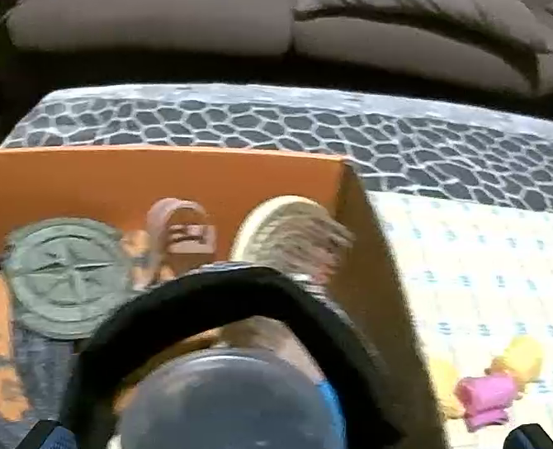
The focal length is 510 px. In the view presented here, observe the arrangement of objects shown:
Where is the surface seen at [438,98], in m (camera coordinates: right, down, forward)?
(0.339, -0.272, 1.025)

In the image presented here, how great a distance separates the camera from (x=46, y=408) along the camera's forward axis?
0.615 ft

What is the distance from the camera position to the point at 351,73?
3.287 feet

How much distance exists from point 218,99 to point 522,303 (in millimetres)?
365

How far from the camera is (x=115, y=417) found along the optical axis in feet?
0.59

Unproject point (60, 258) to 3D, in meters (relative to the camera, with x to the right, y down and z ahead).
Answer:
(-0.112, 0.016, 0.248)

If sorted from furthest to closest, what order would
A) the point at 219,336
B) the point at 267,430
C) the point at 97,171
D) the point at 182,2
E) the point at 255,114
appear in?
1. the point at 182,2
2. the point at 255,114
3. the point at 97,171
4. the point at 219,336
5. the point at 267,430

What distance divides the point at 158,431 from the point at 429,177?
0.36 m

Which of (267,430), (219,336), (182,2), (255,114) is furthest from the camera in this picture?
(182,2)

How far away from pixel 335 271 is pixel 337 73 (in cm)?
80.0

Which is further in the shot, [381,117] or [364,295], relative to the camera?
[381,117]

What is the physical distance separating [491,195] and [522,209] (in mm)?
33

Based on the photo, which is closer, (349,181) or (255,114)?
(349,181)

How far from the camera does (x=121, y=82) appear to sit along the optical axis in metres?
0.99

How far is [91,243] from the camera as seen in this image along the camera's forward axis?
263mm

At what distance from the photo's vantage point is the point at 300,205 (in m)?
0.25

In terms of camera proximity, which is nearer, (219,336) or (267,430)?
(267,430)

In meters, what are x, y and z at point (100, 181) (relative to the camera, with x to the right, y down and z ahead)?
(-0.098, -0.025, 0.275)

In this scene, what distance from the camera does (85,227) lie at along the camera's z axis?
0.889 feet

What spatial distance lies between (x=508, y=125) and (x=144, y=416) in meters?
0.56

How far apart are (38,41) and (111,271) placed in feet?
2.86

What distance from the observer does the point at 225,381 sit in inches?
7.55

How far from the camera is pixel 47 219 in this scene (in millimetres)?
284
